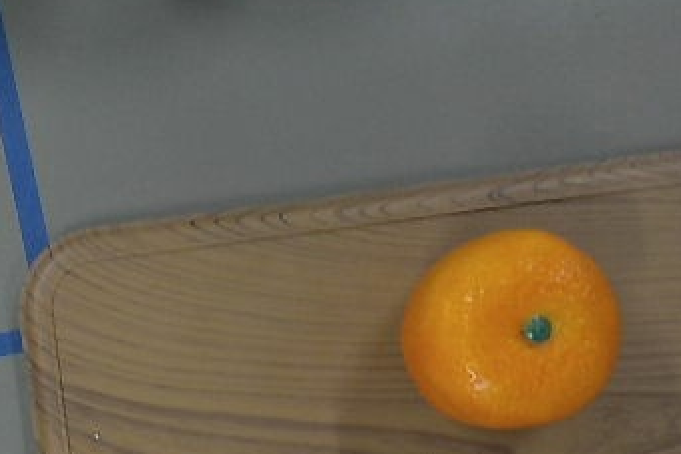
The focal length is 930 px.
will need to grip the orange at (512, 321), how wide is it 7.2 centimetres
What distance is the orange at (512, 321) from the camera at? 31.0 centimetres
